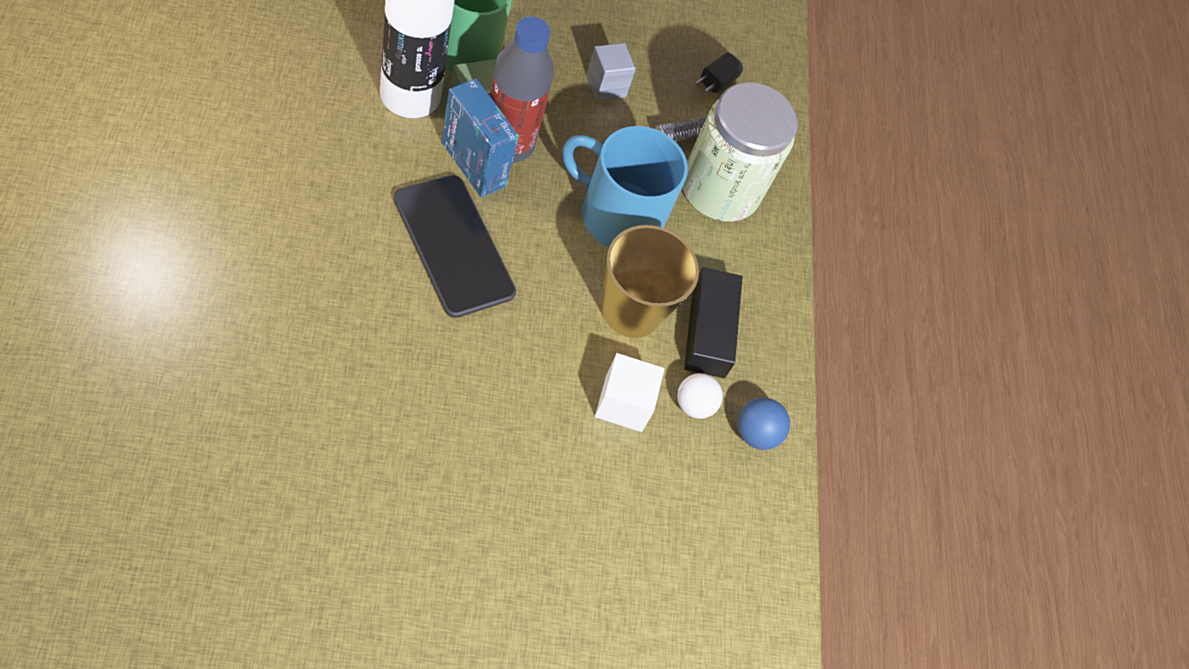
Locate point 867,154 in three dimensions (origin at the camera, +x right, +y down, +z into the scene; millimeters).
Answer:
(525, -345, 2257)

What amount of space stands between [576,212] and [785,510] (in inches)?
13.58

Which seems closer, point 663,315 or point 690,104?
point 663,315

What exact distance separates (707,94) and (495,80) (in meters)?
0.271

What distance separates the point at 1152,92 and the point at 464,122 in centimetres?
196.3

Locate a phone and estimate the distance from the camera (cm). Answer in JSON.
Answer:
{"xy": [454, 245], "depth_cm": 107.9}

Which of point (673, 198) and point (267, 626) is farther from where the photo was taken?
point (673, 198)

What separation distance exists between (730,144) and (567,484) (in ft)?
1.120

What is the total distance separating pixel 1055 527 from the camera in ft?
6.413

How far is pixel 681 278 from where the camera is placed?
1.056 metres

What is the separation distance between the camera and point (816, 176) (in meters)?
2.206

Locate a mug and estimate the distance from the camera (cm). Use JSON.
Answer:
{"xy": [633, 170], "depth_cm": 113.8}

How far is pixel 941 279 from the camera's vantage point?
2.151 meters

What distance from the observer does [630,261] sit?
1075 millimetres

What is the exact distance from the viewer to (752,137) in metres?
1.062

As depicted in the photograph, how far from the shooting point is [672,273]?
3.505 feet

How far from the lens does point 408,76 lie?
1.094 m

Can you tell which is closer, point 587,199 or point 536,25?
point 536,25

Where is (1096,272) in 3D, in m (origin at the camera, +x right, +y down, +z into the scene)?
(0.954, -0.119, 2.234)
